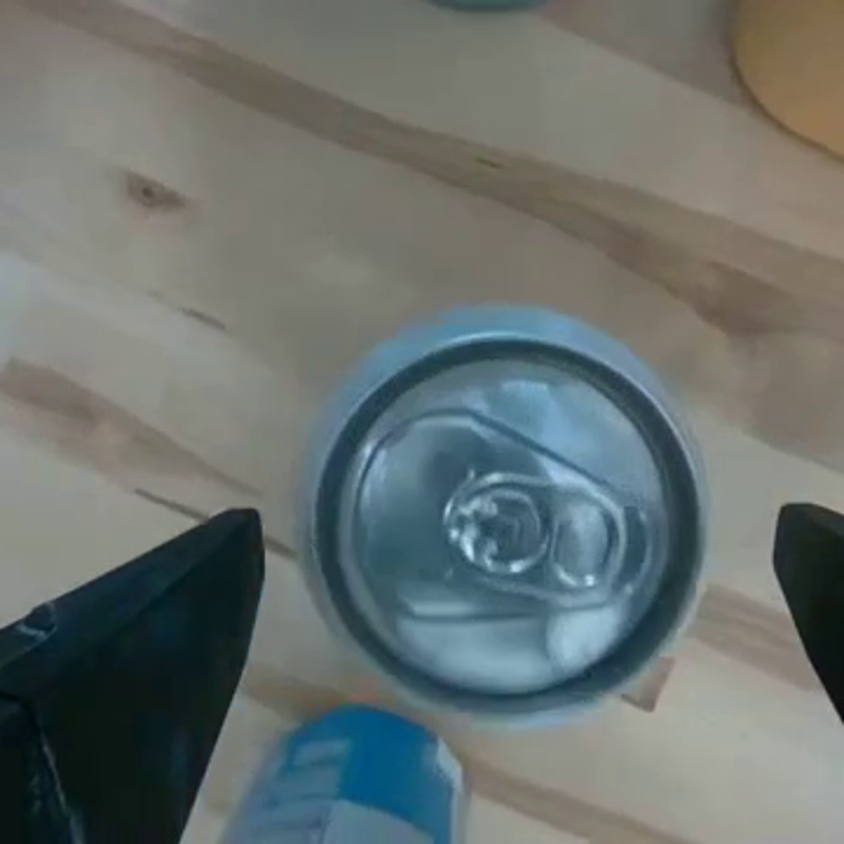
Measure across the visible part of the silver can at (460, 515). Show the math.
Physical size: about 5.7 cm
Edge pixels: (301, 515), (704, 515)
Apparent size = 704 - 301 = 403 px
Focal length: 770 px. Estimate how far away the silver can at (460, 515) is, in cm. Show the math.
Distance = focal length * physical size / apparent size = 770 * 5.7 / 403 = 10.9 cm
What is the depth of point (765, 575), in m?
0.228
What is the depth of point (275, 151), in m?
0.225
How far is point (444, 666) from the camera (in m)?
0.108
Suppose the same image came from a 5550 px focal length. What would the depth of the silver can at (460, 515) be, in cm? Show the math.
Distance = focal length * physical size / apparent size = 5550 * 5.7 / 403 = 78.5 cm
